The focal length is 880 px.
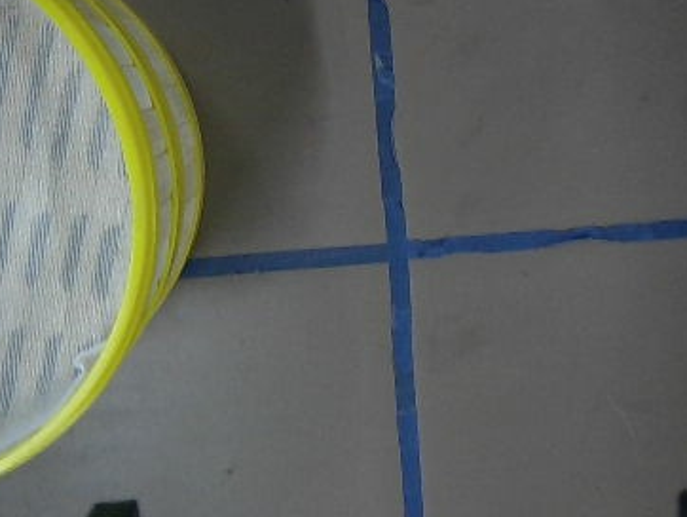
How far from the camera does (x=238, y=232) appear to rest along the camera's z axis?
43.3 centimetres

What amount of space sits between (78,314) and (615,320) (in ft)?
0.849

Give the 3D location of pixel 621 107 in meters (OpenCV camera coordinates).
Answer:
(0.134, -0.073, 0.421)

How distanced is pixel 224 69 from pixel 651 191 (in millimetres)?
215

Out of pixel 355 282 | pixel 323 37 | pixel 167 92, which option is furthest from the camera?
pixel 355 282

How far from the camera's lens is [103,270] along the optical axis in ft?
1.141

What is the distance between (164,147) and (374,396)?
182 mm

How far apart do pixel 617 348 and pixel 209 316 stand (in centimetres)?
20.5

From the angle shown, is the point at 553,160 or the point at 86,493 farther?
the point at 86,493

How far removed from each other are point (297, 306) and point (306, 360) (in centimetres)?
2.8

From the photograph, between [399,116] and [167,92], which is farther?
[399,116]

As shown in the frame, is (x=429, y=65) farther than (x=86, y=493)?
No

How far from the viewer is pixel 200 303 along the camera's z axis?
44.1 centimetres

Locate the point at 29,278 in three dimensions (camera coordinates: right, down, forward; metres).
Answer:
(-0.124, 0.008, 0.349)

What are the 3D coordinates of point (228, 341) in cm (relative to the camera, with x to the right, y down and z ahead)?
(-5.8, 4.1, 44.6)

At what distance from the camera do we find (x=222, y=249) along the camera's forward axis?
0.435 metres

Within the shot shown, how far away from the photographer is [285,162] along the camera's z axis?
1.396 ft

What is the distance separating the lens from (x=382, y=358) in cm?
44.9

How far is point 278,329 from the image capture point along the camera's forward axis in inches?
17.50

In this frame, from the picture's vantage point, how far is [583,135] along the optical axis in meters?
0.424

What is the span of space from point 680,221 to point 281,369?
0.690 ft

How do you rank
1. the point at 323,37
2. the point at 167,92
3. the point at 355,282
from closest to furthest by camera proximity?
the point at 167,92 → the point at 323,37 → the point at 355,282

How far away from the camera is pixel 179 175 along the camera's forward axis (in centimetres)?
36.2
